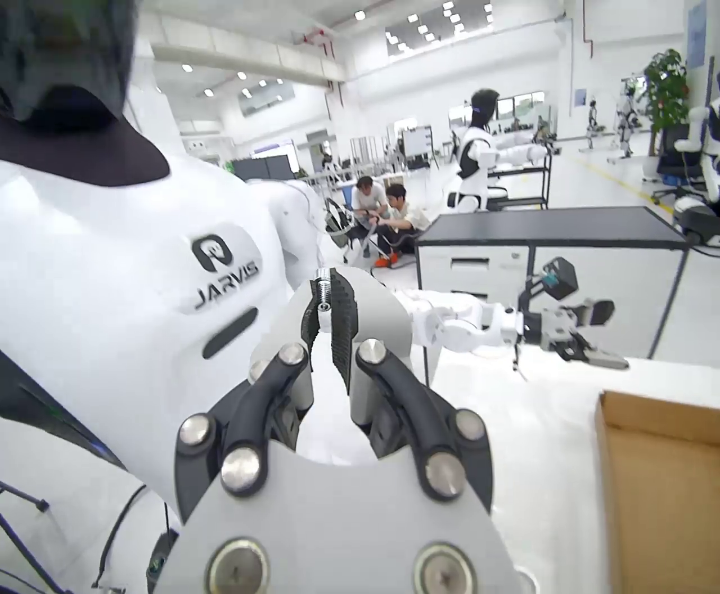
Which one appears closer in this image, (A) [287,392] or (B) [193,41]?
(A) [287,392]

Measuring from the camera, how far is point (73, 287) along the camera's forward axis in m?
0.174

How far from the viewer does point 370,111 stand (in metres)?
6.283

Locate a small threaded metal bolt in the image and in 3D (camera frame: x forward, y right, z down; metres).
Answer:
(323,291), at (0.127, -0.011, 0.003)

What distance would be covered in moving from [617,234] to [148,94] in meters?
5.052

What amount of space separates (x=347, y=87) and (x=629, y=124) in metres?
5.507

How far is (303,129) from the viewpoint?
238.44 inches

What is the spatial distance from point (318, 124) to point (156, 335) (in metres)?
7.006

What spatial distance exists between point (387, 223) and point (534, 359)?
77.83 inches

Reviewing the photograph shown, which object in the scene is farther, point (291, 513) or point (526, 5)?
point (526, 5)

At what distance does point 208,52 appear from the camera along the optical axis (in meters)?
4.079

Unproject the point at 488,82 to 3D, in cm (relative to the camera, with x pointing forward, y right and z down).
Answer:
(502.2, 279.1, -398.2)

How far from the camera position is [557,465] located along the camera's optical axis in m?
0.410

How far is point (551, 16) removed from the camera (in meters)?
4.043

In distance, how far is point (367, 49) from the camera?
18.906 feet

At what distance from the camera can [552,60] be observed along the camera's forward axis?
14.179ft

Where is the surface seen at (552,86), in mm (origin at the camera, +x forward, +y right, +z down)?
(4478, 3728, -3595)

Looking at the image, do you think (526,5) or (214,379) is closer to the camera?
(214,379)
